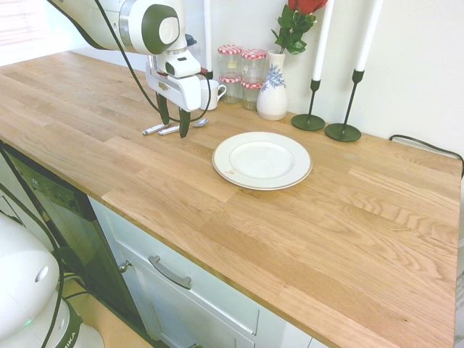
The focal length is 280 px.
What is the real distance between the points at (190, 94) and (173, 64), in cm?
7.0
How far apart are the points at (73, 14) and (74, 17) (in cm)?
0.7
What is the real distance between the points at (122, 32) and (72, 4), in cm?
8.1
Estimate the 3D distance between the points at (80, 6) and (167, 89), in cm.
23.8
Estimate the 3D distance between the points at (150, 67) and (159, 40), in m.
0.202
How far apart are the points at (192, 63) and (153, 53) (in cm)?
10.4
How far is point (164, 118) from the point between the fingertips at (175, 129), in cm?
4.4
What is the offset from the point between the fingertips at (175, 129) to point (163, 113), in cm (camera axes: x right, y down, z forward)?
-3.1, -4.3, -0.2
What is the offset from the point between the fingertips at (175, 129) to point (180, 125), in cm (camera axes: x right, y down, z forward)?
2.4, -0.1, -5.4
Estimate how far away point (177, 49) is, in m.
0.615
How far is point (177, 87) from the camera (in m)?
0.646
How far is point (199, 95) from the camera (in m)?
0.645
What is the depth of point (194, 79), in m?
0.627
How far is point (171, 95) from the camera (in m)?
0.678
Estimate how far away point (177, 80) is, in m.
0.613
